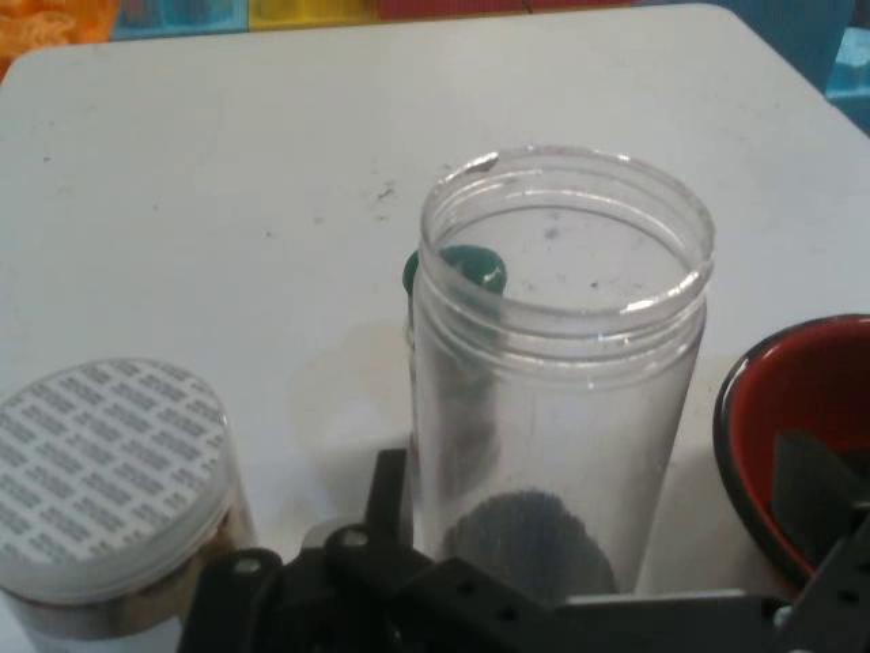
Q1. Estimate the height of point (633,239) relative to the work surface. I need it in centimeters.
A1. 15.9cm

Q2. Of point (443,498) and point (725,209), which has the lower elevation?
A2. point (725,209)

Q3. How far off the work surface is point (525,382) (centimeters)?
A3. 15.7cm

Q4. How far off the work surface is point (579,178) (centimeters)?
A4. 16.9cm

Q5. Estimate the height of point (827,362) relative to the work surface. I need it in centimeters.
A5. 4.7cm

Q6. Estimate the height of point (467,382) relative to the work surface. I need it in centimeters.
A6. 15.2cm

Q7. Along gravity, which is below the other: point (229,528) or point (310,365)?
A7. point (310,365)

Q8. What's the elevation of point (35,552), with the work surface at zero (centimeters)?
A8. 11.8cm

